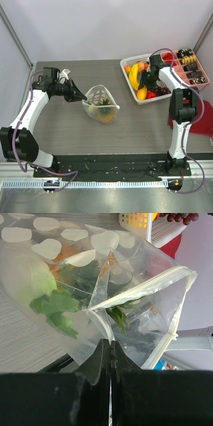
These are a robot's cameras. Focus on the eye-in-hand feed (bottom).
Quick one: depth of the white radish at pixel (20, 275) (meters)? Depth: 0.160m.
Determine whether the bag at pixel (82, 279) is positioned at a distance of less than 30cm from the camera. Yes.
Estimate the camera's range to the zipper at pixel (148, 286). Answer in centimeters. Somewhere near 14.6cm.
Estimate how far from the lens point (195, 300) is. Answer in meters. Point (195, 300) sits about 0.780m away.
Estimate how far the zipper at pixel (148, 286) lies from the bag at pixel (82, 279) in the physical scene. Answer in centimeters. Best guess: 5.7cm.
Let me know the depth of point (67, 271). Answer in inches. Estimated at 6.1in.
